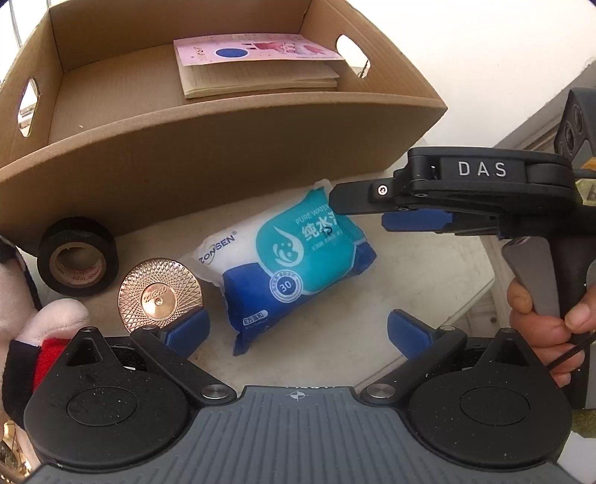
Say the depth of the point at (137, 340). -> The point at (137, 340) sits about 8.0 cm away.
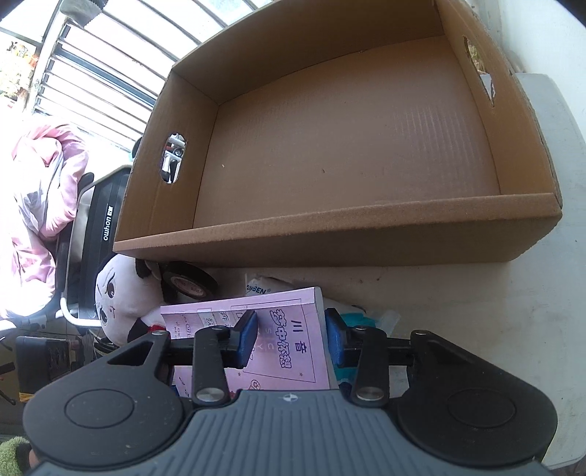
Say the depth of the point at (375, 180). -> The point at (375, 180) sits about 22.2 cm away.
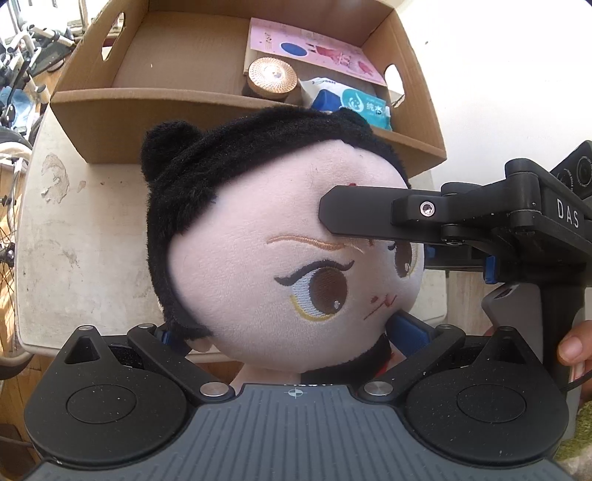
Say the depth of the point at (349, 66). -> The point at (349, 66) sits about 31.0 cm away.
